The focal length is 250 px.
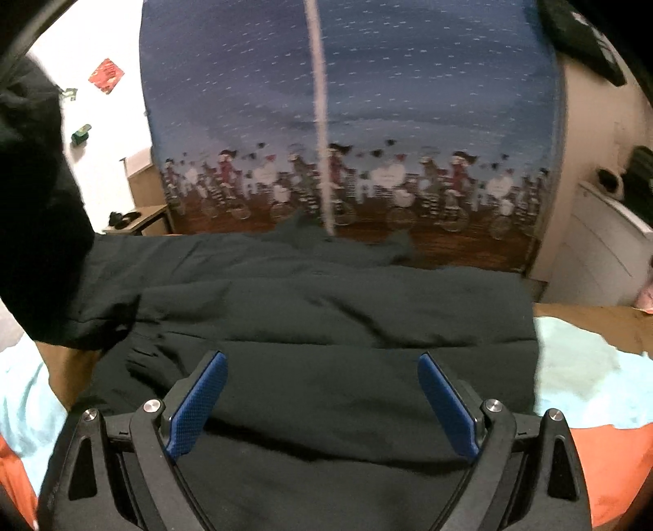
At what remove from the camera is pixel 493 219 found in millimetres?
666

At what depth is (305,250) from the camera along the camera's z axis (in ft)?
1.194

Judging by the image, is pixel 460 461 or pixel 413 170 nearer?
pixel 460 461

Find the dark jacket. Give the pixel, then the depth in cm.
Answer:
[326,326], 21.9 cm

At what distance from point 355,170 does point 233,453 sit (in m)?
0.698

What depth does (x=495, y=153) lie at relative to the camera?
53.3 cm

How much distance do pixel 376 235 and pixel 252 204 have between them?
437 mm

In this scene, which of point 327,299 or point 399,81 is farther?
point 399,81

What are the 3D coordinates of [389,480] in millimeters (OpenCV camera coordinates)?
(51, 151, 146)

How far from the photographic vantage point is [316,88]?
1.767ft

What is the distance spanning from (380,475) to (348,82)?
2.556 ft

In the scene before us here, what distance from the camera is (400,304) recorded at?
0.729ft

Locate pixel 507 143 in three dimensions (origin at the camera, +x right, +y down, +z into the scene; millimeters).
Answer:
(543, -413, 502)

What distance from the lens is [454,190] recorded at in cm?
63.2

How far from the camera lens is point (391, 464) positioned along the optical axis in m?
0.151

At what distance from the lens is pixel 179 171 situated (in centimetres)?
83.7

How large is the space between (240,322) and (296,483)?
0.153 m

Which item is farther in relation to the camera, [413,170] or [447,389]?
[413,170]
